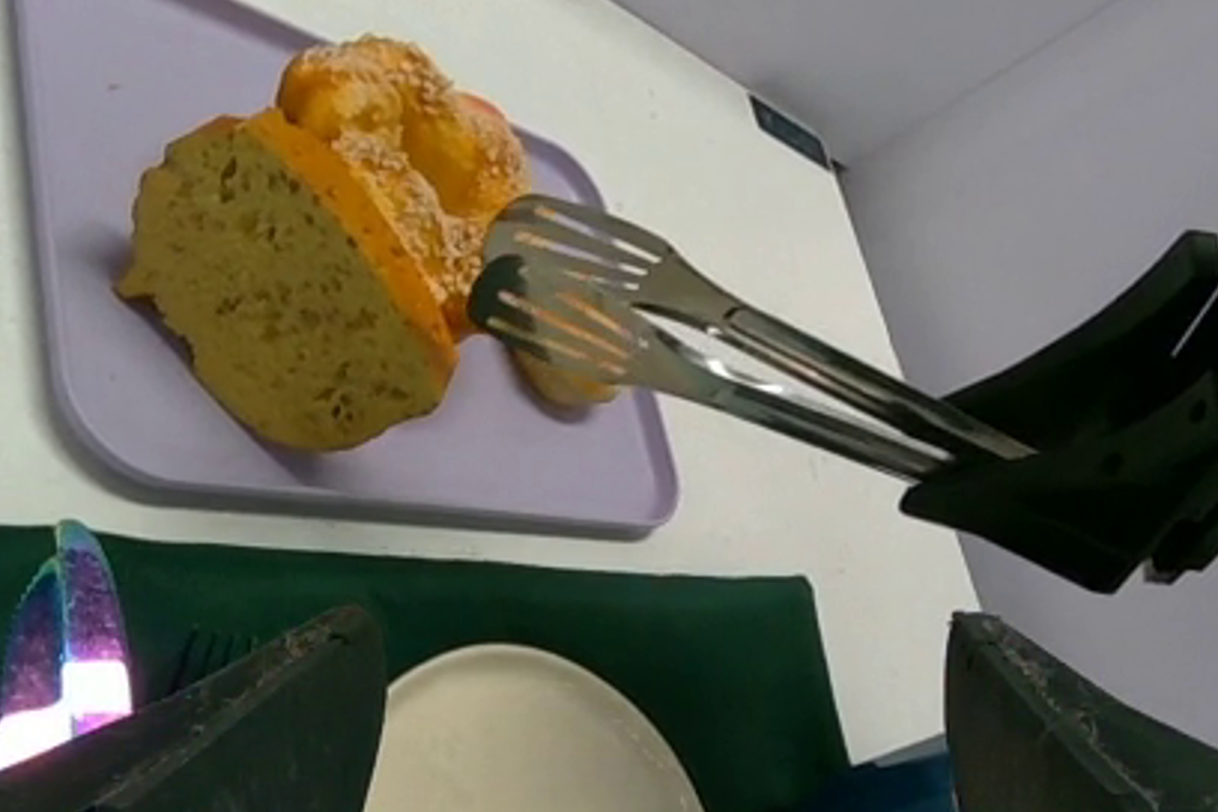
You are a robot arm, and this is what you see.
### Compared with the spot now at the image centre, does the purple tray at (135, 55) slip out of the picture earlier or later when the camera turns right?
earlier

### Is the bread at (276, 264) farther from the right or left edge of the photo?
right

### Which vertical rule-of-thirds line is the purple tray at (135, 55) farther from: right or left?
right

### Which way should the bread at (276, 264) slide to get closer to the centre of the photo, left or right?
right

